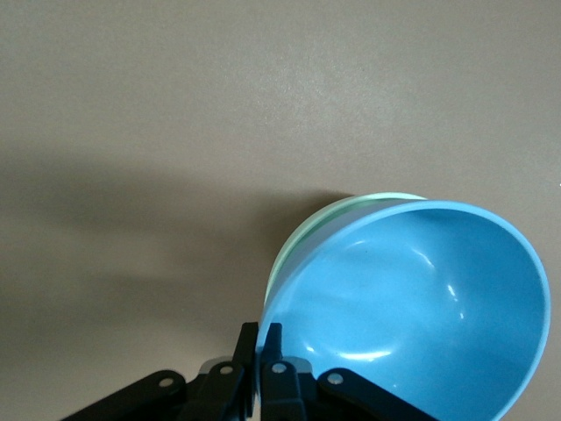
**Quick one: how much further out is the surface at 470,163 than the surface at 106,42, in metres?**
0.056 meters

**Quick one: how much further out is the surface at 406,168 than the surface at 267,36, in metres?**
0.034 meters

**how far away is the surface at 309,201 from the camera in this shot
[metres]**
0.228 meters

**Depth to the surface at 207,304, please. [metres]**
0.232 meters

